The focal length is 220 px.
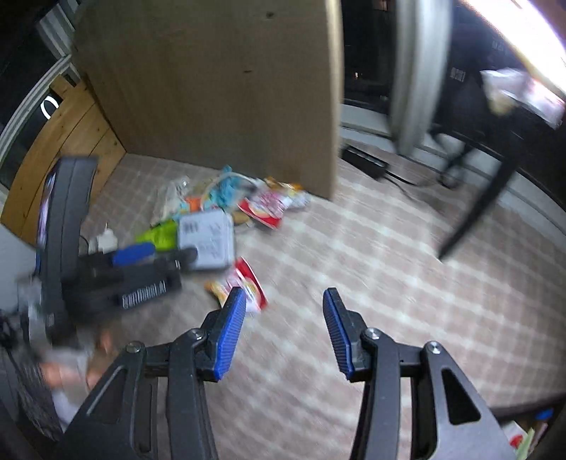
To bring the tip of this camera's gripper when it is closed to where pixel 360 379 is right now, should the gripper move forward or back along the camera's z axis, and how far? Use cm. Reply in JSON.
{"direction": "back", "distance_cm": 6.5}

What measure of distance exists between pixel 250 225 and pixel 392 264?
171 millimetres

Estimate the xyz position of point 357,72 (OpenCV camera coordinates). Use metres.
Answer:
(0.102, -0.229, 0.230)

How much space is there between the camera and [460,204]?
0.703ft

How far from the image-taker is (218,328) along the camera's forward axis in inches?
3.22

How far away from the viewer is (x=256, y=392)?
0.191 m

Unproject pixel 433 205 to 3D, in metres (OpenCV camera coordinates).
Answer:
(0.186, -0.038, 0.224)

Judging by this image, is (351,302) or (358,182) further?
(358,182)

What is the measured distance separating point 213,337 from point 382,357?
0.208ft

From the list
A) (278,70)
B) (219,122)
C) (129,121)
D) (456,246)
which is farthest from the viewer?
(129,121)

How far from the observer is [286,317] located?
219mm

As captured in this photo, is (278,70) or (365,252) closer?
(278,70)

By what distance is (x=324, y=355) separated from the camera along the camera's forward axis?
0.195m

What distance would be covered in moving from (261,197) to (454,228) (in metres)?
0.245

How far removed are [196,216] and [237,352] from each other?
16.5 centimetres

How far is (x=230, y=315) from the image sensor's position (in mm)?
93

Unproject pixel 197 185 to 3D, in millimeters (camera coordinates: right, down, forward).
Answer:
(-136, -79, 316)

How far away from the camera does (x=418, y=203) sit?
23.0cm

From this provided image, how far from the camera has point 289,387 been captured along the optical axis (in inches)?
7.37

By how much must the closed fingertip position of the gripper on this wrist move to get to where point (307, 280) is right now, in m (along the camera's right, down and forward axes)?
(0.023, 0.011, 0.100)

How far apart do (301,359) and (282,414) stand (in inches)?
2.79

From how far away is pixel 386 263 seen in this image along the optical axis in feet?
0.707

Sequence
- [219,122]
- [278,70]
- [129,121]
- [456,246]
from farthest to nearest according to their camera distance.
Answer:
[129,121] > [219,122] > [456,246] > [278,70]

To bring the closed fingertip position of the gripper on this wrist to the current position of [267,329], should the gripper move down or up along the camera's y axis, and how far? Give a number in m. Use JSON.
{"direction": "down", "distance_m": 0.064}

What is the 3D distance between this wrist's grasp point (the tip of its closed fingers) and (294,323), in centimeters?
10.2

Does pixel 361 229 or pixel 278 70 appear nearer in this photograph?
pixel 278 70

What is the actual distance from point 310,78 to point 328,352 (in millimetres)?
255
